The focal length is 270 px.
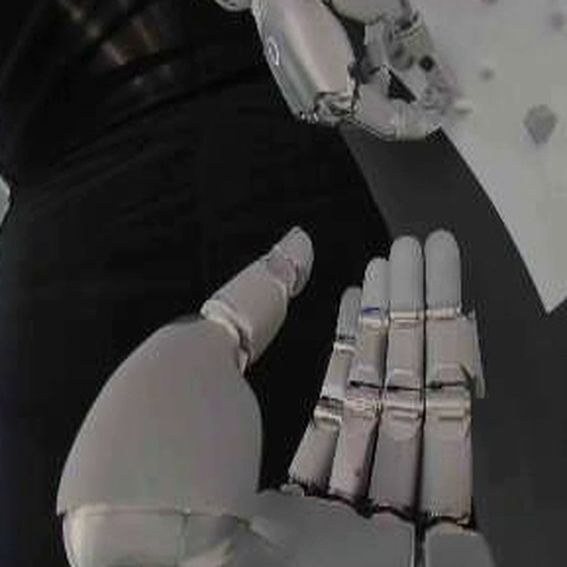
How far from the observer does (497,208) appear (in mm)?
187

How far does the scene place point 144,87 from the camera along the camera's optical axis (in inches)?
51.61

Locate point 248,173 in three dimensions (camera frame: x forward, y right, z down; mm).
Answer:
(1025, -134, -346)

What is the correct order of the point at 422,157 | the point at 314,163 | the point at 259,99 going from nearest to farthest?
the point at 422,157 → the point at 314,163 → the point at 259,99

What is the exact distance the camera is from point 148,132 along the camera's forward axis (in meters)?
1.271

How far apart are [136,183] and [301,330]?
909 mm

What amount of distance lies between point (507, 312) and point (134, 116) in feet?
5.848

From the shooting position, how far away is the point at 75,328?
0.743 meters

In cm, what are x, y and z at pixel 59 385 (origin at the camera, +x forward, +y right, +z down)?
(65.1, -72.2, 23.3)

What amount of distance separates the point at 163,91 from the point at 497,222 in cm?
168.0

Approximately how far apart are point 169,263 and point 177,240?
81 mm

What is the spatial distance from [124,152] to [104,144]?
0.241 metres

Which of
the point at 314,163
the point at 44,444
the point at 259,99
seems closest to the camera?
the point at 44,444

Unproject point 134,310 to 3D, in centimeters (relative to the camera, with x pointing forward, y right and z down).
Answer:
(75.9, -46.5, 5.6)

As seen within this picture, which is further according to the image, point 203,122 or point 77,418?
point 203,122

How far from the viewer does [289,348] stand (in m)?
0.672

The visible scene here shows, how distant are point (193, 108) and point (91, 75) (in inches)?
25.21

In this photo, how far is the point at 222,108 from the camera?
1.301 meters

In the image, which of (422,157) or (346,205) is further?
(346,205)

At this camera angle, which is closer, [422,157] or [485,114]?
[485,114]

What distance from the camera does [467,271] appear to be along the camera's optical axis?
0.797 feet

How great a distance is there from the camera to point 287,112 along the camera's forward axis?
4.063ft

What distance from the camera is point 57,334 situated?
29.07 inches
